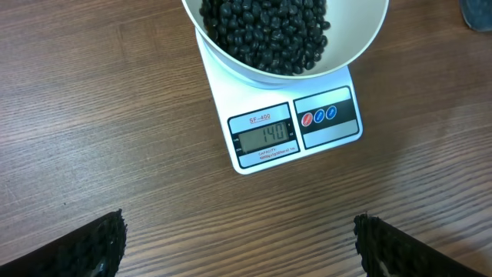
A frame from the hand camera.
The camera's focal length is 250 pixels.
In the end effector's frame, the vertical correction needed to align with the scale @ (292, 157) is 6 centimetres down.
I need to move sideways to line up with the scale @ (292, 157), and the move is 5 centimetres right.
